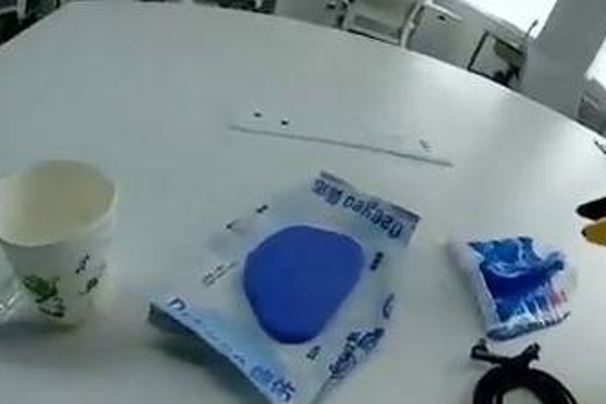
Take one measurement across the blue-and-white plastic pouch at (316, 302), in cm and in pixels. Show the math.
True span ≈ 13.2 cm
Endpoints: (238, 221), (366, 354)
Span in the image = √((366 − 238)² + (354 − 221)²) = 185 px
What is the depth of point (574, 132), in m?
1.073
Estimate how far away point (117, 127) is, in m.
0.327
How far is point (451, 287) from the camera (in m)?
0.328
